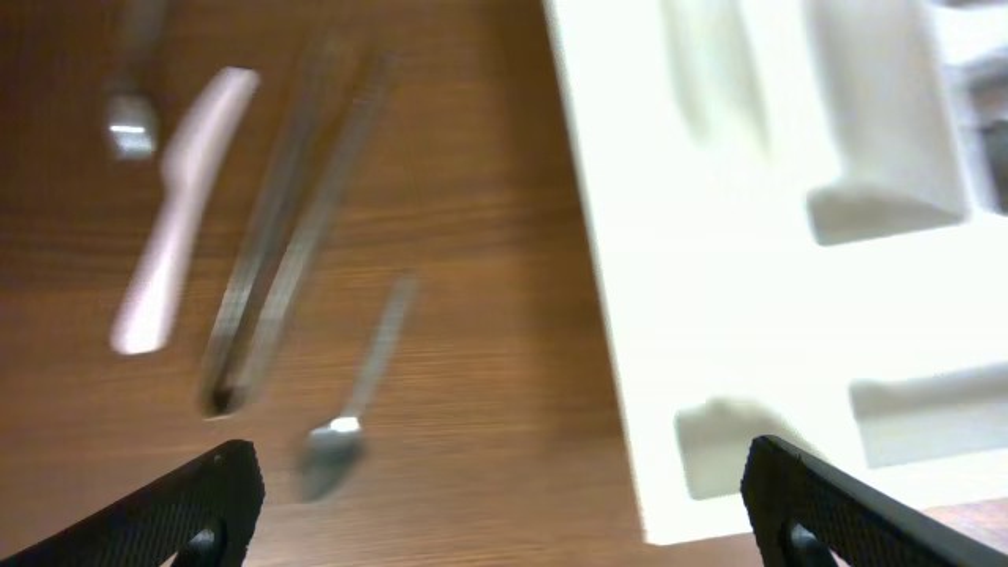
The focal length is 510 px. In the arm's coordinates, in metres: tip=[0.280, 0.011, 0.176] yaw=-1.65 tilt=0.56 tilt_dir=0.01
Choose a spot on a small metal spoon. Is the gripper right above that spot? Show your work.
Small metal spoon: pixel (363, 386)
Going straight down, the gripper lands at: (521, 382)
Offset right in the image ≈ -0.088 m
Offset up in the image ≈ -0.004 m
Image right, in the arm's axes = (cos(yaw), sin(yaw)) = (cos(-1.65), sin(-1.65)) = (-0.079, -0.997)
Image up, in the arm's axes = (-sin(yaw), cos(yaw)) = (0.997, -0.079)
Move = offset right × image right + offset up × image up = -0.088 × (-0.079, -0.997) + (-0.004) × (0.997, -0.079) = (0.003, 0.088) m
Target = tip + move = (0.280, 0.011) + (0.003, 0.088) = (0.283, 0.099) m
Length of the move = √(0.003² + 0.088²) = 0.088 m
Lined up (within 0.02 m)? 0.088 ≥ 0.02, so no
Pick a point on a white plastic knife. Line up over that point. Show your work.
White plastic knife: pixel (174, 205)
Going straight down, the gripper lands at: (521, 382)
Offset right in the image ≈ -0.205 m
Offset up in the image ≈ 0.099 m
Image right, in the arm's axes = (cos(yaw), sin(yaw)) = (cos(-1.65), sin(-1.65)) = (-0.079, -0.997)
Image up, in the arm's axes = (-sin(yaw), cos(yaw)) = (0.997, -0.079)
Move = offset right × image right + offset up × image up = -0.205 × (-0.079, -0.997) + 0.099 × (0.997, -0.079) = (0.115, 0.197) m
Target = tip + move = (0.280, 0.011) + (0.115, 0.197) = (0.395, 0.208) m
Length of the move = √(0.115² + 0.197²) = 0.228 m
Lined up to begin with (within 0.02 m)? 0.228 ≥ 0.02, so no
